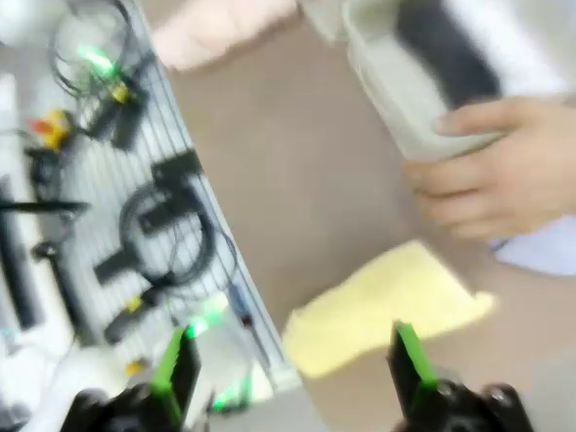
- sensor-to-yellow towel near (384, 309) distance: 16 inches
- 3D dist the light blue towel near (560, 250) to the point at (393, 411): 14 inches
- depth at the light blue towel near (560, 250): 15 inches
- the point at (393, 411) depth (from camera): 19 inches
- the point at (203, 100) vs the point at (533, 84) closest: the point at (533, 84)
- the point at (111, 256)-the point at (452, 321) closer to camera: the point at (452, 321)
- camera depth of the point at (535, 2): 13 inches
